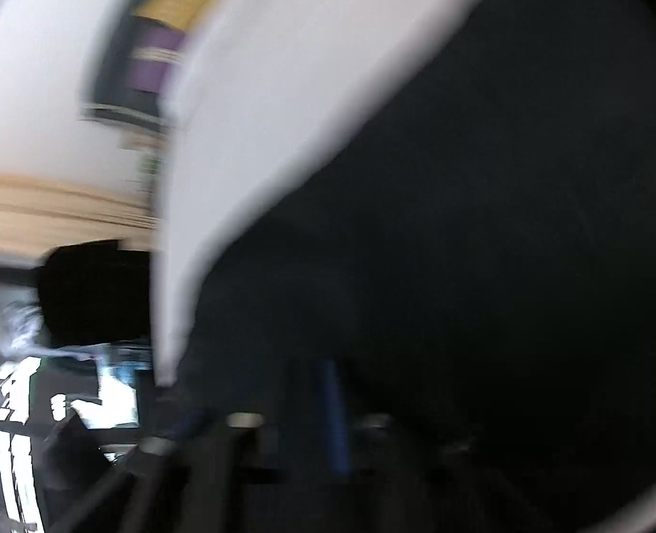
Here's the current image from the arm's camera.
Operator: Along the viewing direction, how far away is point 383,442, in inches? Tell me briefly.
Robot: 2.9 inches or so.
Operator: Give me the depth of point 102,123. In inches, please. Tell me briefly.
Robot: About 51.8 inches from the camera.
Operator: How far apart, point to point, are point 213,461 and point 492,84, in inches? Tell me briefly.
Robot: 7.6 inches
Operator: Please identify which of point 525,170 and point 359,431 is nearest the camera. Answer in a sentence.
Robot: Point 359,431 is nearer.
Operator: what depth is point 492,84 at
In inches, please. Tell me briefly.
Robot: 4.4 inches.
